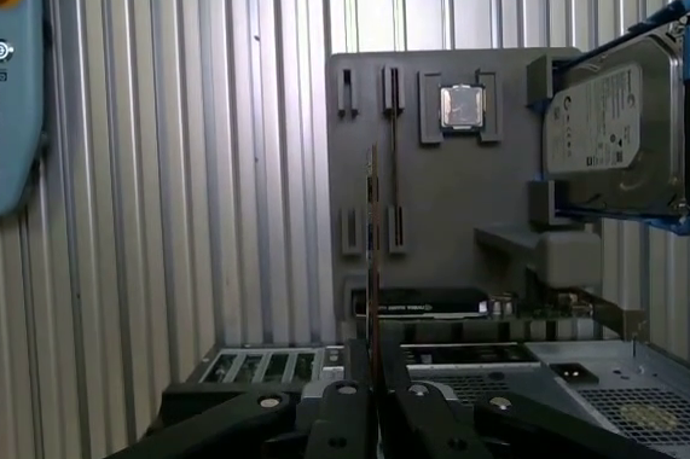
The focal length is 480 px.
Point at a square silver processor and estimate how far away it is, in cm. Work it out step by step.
Location: (462, 102)
Opposite edges: (462, 85), (462, 131)
Size in pixels = 131 - 85 = 46 px
True size ≈ 3.5 cm
Depth = focal length × true size / size in pixels = 480 × 3.5 / 46 = 36.5 cm
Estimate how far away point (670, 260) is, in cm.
39.6
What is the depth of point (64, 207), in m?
0.39
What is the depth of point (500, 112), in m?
0.37
